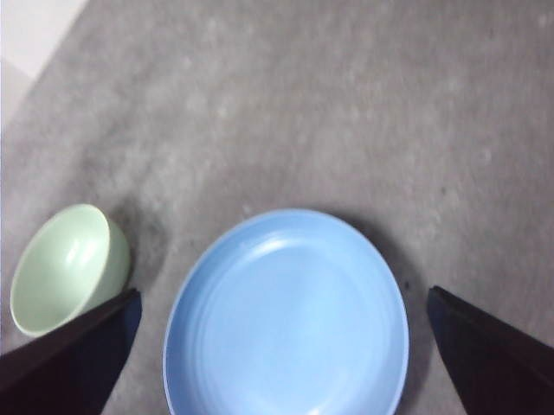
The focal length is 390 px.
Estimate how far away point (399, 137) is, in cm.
34.6
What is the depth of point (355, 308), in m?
0.30
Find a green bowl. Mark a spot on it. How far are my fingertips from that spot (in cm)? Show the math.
Where the fingertips would meet: pixel (287, 300), depth ≈ 12.3 cm
Green bowl: pixel (69, 268), depth ≈ 46.7 cm
Ahead = object depth - fingertip depth = 46.7 - 12.3 = 34.4 cm
Right of the fingertips ≈ -25.6 cm
Down from the fingertips ≈ 4.4 cm
Straight-line distance = √(ahead² + right² + down²) = √(34.4² + (-25.6)² + 4.4²) = 43.1 cm
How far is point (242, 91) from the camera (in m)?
0.47
